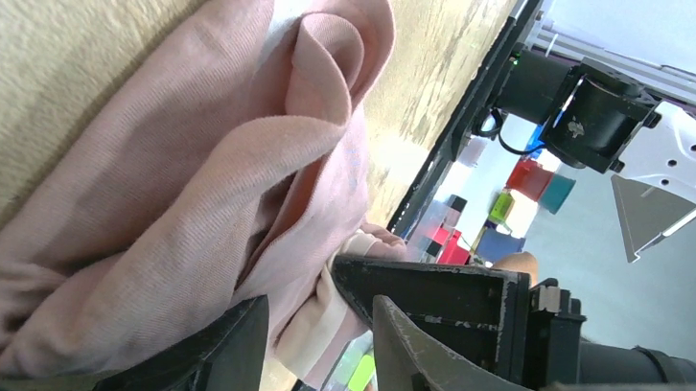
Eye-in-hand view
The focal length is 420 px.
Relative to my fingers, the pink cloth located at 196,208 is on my left.
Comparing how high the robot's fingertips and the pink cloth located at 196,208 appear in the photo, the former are lower.
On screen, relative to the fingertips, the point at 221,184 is higher.
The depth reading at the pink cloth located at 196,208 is 7.6 cm.
